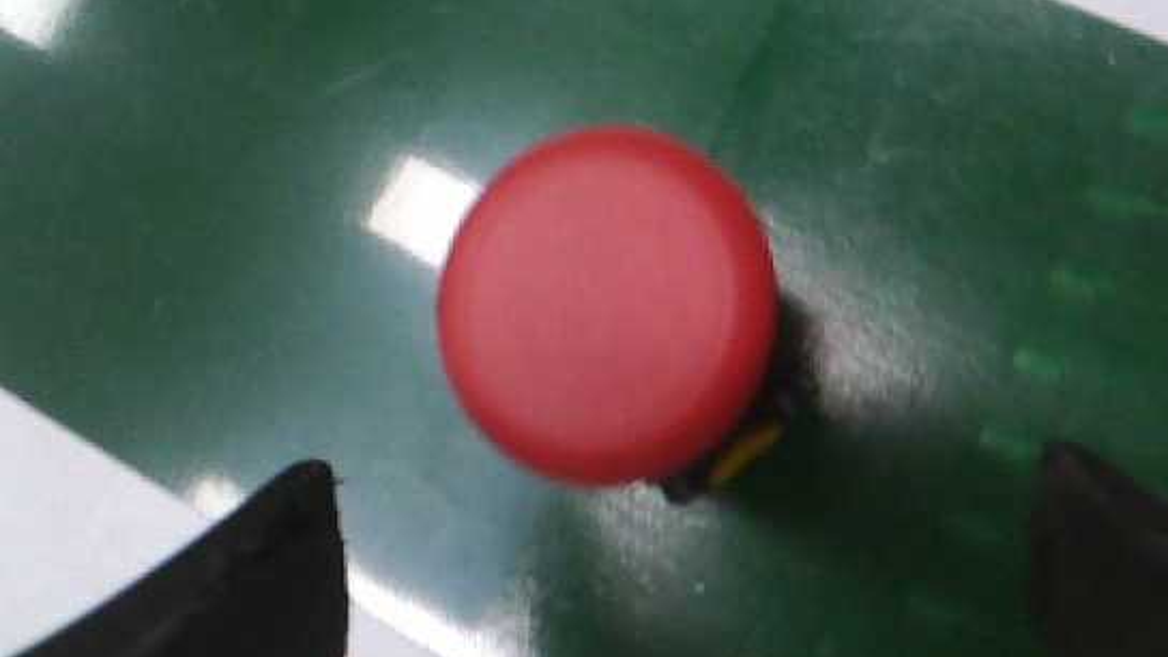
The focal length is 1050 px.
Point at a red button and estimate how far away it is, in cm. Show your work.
Location: (608, 286)
Endpoints: (512, 454), (707, 161)
Size in the image = sqrt((707 - 512)^2 + (454 - 161)^2) = 352 px
True size: about 4.0 cm
Distance from the camera = focal length * true size / size in the image = 1050 * 4.0 / 352 = 11.9 cm
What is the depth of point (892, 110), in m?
0.190
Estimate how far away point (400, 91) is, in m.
0.204
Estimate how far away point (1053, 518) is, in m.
0.108
